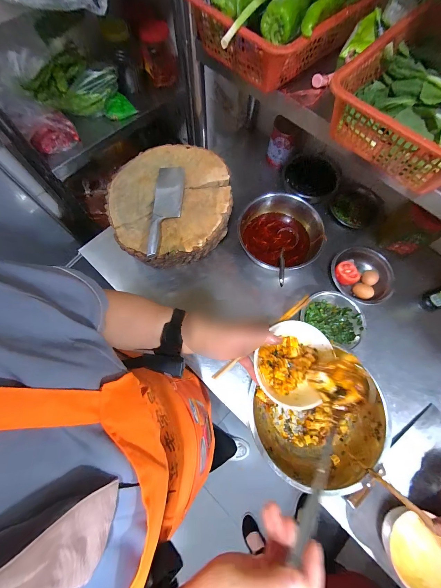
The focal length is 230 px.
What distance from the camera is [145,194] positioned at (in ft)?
2.159

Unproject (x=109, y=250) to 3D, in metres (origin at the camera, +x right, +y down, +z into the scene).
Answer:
(-0.353, -0.138, 0.737)

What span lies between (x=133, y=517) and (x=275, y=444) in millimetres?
426

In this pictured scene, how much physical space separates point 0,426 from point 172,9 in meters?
1.095

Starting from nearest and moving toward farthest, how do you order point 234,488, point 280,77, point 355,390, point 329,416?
point 355,390, point 280,77, point 329,416, point 234,488

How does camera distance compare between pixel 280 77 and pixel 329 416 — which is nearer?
pixel 280 77

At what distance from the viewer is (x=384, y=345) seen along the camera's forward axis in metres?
0.651

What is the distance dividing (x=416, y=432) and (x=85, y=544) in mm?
759

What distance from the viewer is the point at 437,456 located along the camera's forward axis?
0.593 m

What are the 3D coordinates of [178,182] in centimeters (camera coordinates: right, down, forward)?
(-11.7, -31.1, 65.2)

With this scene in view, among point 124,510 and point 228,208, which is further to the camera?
point 228,208

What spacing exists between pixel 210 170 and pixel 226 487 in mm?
1367

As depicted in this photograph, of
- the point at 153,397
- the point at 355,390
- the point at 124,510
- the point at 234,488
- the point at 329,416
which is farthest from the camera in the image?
the point at 234,488

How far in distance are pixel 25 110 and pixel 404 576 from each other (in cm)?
146.4

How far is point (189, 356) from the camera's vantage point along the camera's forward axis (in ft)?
2.076

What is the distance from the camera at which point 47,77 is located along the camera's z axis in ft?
2.442

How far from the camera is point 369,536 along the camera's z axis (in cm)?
52.9

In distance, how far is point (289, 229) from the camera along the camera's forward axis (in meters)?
0.737

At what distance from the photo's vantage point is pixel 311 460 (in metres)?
0.546

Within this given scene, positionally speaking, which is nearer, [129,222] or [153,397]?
[153,397]

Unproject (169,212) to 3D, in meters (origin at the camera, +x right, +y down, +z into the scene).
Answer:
(-0.138, -0.220, 0.624)

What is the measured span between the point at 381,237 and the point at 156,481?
32.33 inches

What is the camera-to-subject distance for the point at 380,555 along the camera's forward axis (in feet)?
1.682
